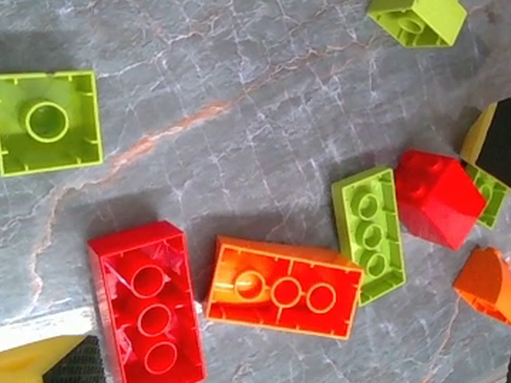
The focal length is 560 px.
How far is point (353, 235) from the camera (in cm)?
27.8
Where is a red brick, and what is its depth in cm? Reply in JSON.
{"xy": [147, 311], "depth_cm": 21.0}
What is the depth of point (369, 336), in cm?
30.3
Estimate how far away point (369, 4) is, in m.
0.271
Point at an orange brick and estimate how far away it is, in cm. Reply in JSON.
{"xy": [283, 289], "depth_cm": 23.8}
